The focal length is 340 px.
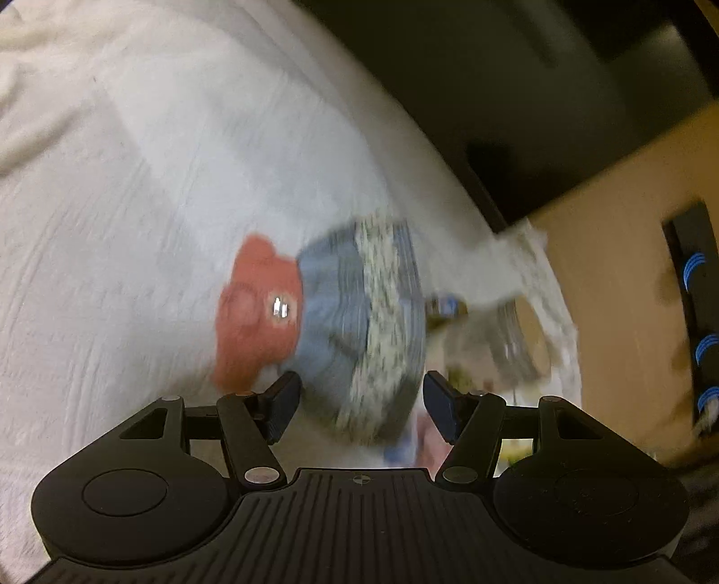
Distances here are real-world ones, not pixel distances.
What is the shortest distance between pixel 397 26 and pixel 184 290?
0.31 m

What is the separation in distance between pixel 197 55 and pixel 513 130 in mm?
284

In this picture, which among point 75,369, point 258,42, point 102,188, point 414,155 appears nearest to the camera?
point 75,369

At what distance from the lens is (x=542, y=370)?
8.61 inches

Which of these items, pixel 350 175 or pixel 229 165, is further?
pixel 350 175

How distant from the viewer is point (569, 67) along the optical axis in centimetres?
20.9

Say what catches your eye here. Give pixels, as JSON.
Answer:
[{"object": "floral band", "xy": [359, 332]}]

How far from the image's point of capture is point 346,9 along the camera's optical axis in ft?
0.83

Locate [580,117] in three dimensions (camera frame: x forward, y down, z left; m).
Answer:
(0.231, -0.170, -0.208)

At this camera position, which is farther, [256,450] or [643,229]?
[643,229]

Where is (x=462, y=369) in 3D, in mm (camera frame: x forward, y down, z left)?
(239, 54, -76)

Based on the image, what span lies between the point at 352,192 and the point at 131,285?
17.4 centimetres

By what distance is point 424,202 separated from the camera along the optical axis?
35.1cm

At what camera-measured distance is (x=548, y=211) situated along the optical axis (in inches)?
15.91

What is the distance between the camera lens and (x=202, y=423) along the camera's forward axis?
88mm

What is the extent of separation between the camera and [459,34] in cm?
23.4

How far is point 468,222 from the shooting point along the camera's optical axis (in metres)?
0.36

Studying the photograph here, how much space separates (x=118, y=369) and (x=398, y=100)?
321 mm
